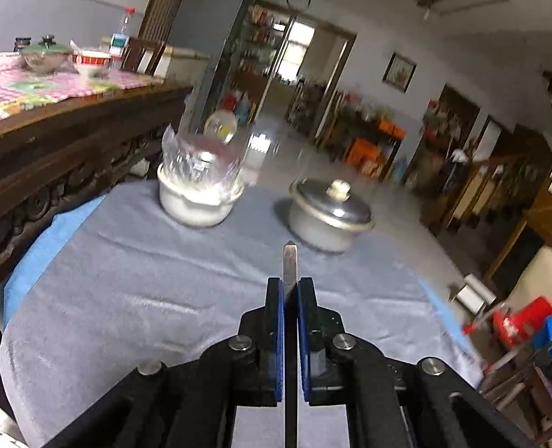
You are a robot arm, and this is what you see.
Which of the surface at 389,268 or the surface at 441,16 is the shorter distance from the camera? the surface at 389,268
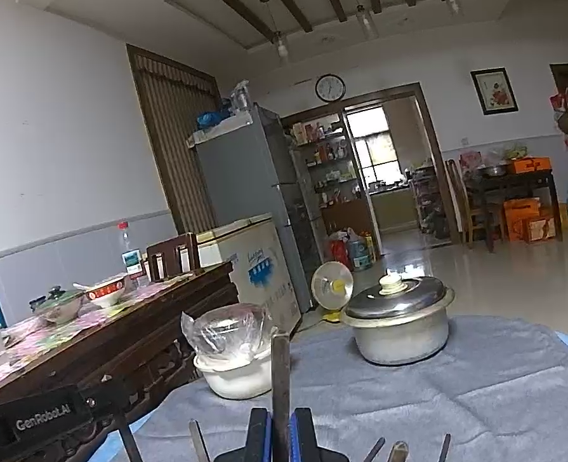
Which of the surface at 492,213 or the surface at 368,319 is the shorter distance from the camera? the surface at 368,319
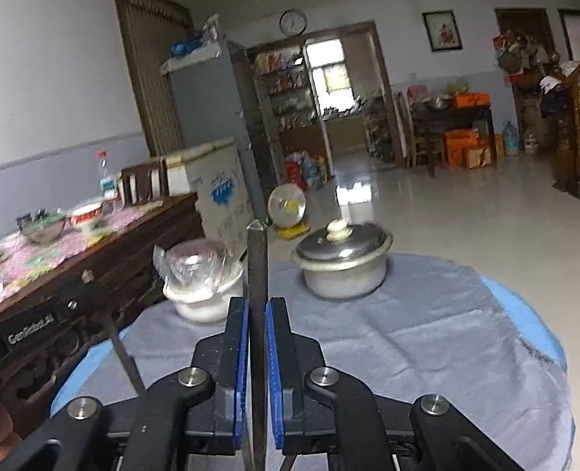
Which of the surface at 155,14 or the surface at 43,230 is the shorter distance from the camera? the surface at 43,230
